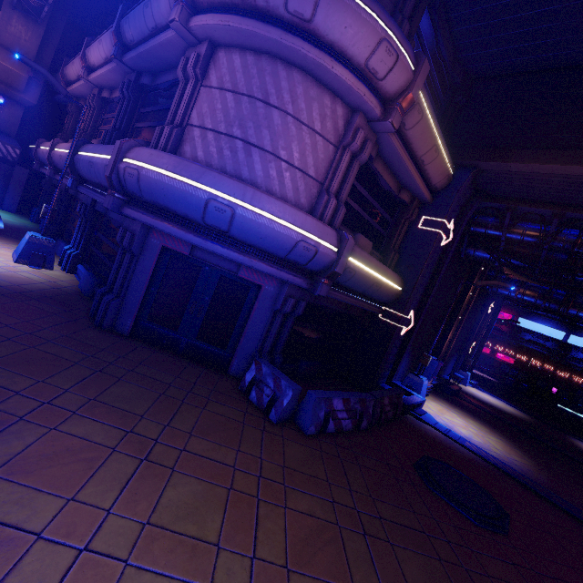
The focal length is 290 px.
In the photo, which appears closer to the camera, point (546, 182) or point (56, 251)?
point (546, 182)

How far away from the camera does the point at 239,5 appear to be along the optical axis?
633cm

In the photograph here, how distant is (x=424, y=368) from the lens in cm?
1421

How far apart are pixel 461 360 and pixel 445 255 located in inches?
626

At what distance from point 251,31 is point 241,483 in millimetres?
8719

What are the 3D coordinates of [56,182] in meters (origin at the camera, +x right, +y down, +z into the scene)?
(-13.53, -6.28, 16.81)

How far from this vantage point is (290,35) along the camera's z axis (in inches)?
242

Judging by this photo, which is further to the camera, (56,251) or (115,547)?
(56,251)

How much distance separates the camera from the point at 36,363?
529 cm

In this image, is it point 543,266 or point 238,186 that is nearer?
point 238,186

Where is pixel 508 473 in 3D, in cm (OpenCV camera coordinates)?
(673, 563, 903)

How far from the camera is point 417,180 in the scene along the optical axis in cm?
989

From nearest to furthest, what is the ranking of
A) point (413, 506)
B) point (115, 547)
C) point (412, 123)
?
point (115, 547)
point (413, 506)
point (412, 123)

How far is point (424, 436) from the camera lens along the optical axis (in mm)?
9375

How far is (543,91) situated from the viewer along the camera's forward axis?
31.4ft

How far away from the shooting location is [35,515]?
302 cm

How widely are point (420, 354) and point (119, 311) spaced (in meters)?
14.8

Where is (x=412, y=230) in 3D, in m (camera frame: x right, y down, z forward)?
(4.76, -2.39, 11.51)

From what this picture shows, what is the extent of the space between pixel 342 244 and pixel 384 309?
519 centimetres

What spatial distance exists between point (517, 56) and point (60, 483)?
15.6 metres

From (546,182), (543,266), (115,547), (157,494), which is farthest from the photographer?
(543,266)

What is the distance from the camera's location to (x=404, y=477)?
21.5 feet

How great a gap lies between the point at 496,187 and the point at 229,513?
13522 mm
